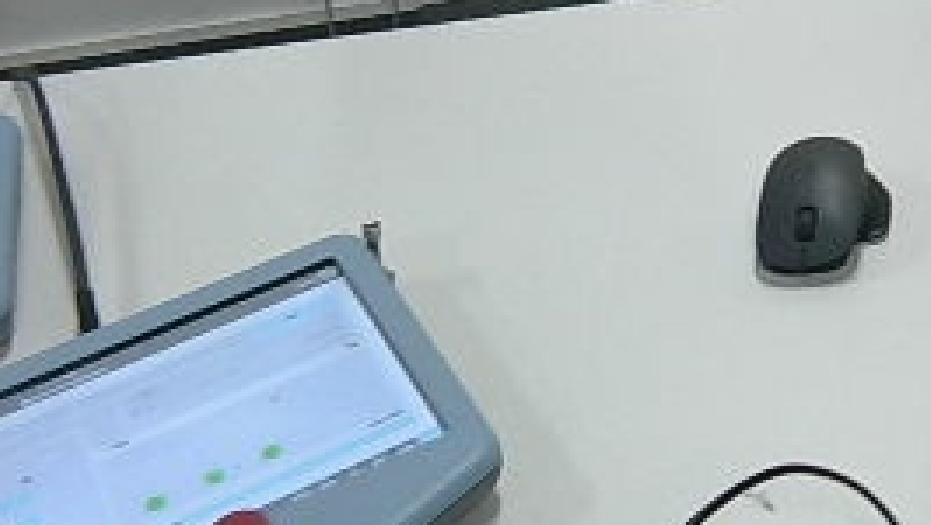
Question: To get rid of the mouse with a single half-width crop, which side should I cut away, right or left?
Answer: Right

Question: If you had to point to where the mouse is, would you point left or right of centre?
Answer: Right

